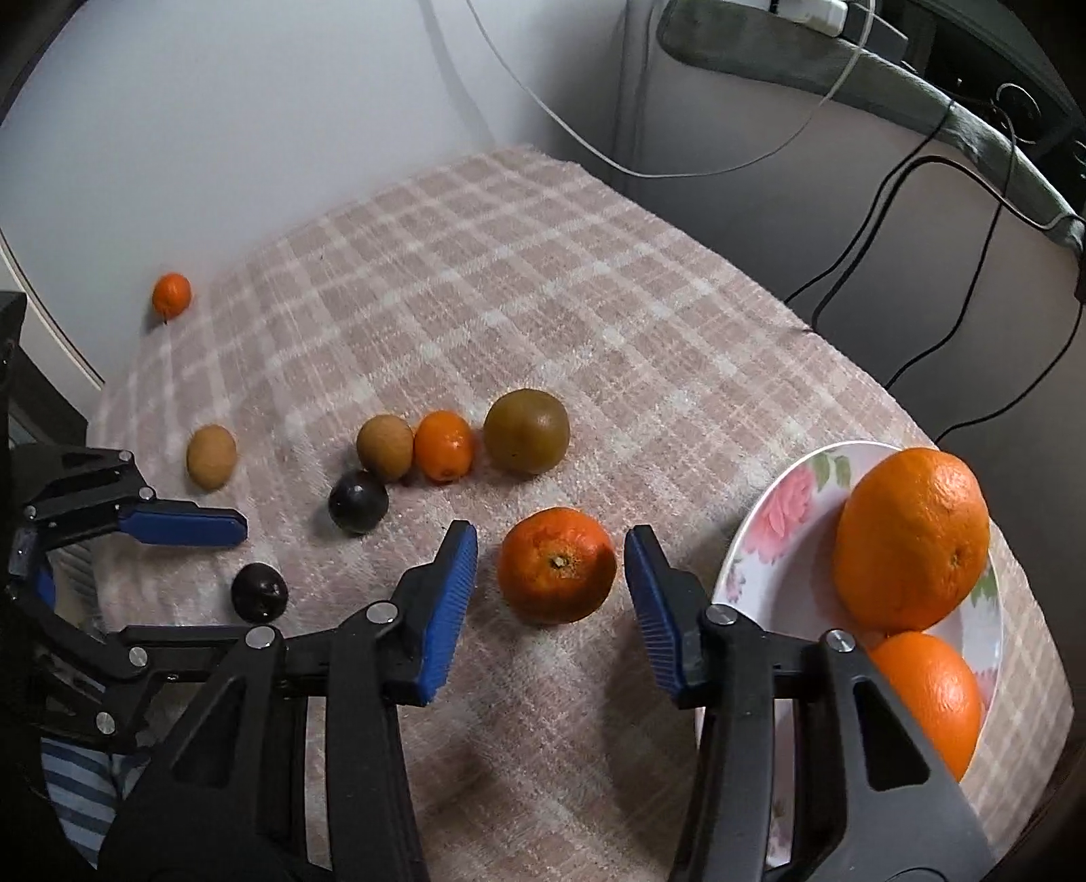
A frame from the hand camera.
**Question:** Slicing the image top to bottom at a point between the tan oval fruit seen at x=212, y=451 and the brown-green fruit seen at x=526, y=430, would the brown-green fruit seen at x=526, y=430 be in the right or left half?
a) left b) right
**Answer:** b)

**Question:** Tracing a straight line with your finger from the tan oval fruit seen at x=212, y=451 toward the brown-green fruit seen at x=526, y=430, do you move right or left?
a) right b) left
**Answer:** a)

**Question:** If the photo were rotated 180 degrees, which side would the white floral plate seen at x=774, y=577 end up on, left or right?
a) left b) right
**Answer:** a)

